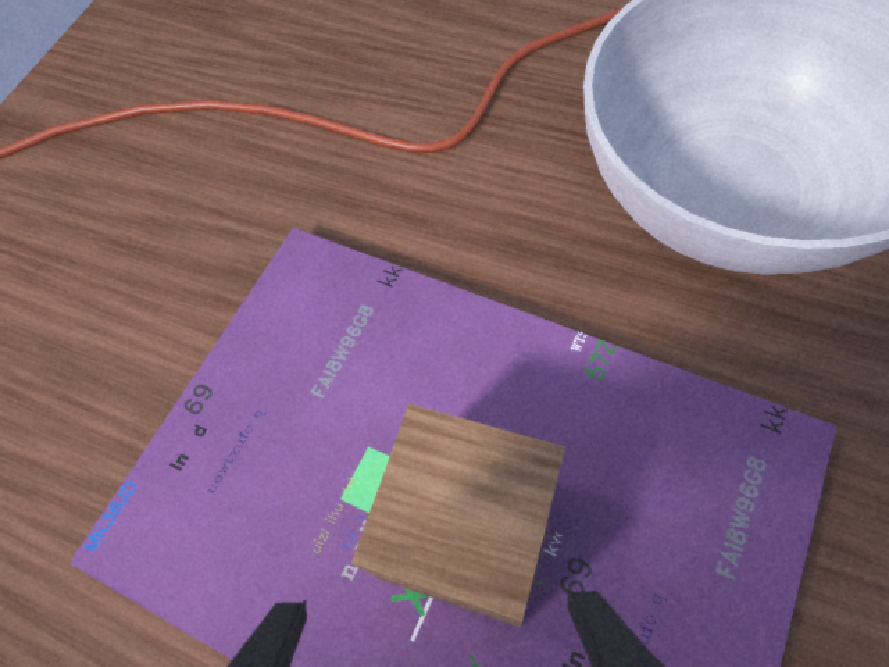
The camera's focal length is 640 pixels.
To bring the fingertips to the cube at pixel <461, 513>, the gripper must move 0.3 in to the right, 0.1 in up and 1.8 in forward.
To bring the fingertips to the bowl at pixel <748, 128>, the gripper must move 5.6 in to the right, 5.3 in up and 6.6 in forward.
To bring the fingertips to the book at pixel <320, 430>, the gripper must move 1.7 in to the left, 0.4 in up and 4.4 in forward.
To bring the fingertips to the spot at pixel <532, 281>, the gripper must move 1.7 in to the right, 2.6 in up and 5.8 in forward.
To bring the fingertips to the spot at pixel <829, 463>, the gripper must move 5.5 in to the right, 0.0 in up and 3.7 in forward.
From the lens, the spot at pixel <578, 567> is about 8.3 in away.
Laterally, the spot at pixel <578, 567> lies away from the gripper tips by 1.9 in to the right.
